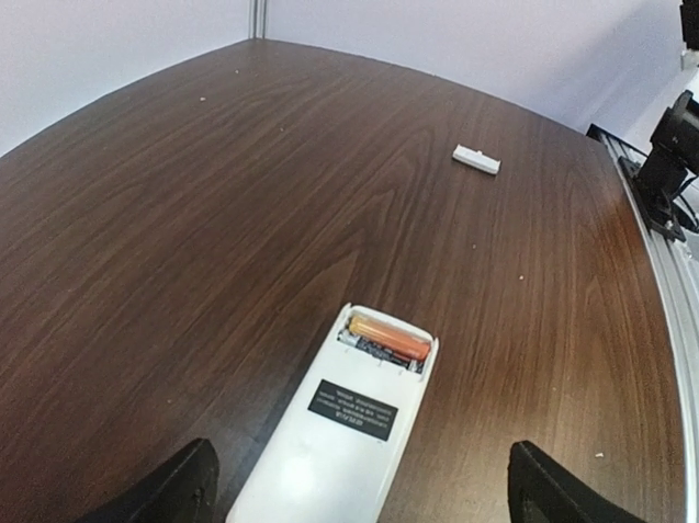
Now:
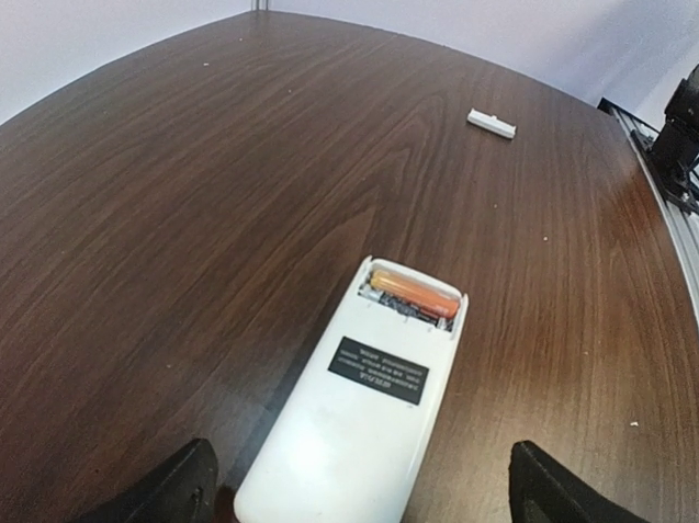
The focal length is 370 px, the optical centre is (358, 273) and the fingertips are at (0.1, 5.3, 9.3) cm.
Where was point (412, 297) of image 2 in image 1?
[386, 342]
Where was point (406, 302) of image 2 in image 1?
[381, 346]
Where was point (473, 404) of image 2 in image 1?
[441, 437]
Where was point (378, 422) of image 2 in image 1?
[350, 456]
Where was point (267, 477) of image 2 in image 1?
[253, 500]
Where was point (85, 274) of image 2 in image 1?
[90, 313]
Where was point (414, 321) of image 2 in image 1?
[387, 365]
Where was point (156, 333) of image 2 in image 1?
[157, 371]
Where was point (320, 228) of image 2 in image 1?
[306, 273]
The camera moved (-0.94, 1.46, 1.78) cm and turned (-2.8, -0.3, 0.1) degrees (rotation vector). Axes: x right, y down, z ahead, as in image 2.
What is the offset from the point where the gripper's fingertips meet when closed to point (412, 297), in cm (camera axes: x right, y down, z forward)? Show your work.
In image 1: (386, 342)
Lens distortion: small
Corrected for the turn = (386, 342) rotated by (2.8, 0.3, -0.1) degrees = (388, 323)
Shift in y = 323 - 297 = 26 px
Pixels from centre = 323 - 273 = 50 px
Depth = (focal length × move down - pixels from centre × move ahead) / shift = (370 × 1.46 - 50 × 1.78) / 26 = (540.2 - 89) / 26 = 451.2 / 26 = 17.4 cm
Right of the camera = (x - centre x) × depth / focal length = (412 - 358) × 17.4 / 370 = 2.5 cm
Down from the camera = (y - centre y) × depth / focal length = (297 - 273) × 17.4 / 370 = 1.1 cm
Offset = (right, down, depth) - fingertips = (2.5, 1.1, 17.4) - (0.1, 5.3, 9.3) = (2.4, -4.2, 8.1) cm
Between the fingers? no
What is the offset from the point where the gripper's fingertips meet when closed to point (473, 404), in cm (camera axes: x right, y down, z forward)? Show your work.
In image 1: (441, 437)
Lens distortion: noticeable, but triangulation still works here
Corrected for the turn = (441, 437) rotated by (2.8, 0.3, -0.1) degrees = (442, 416)
Shift in x = 442 - 473 = -31 px
Pixels from centre = 442 - 358 = 84 px
Depth = (focal length × move right - pixels from centre × move ahead) / shift = (370 × (-0.94) - 84 × 1.78) / (-31) = (-347.8 - 149.52) / (-31) = -497.32 / (-31) = 16.0 cm
Right of the camera ≈ 5.4 cm
Down from the camera ≈ 6.1 cm
Offset = (right, down, depth) - fingertips = (5.4, 6.1, 16.0) - (0.1, 5.3, 9.3) = (5.3, 0.8, 6.7) cm
Between the fingers? no
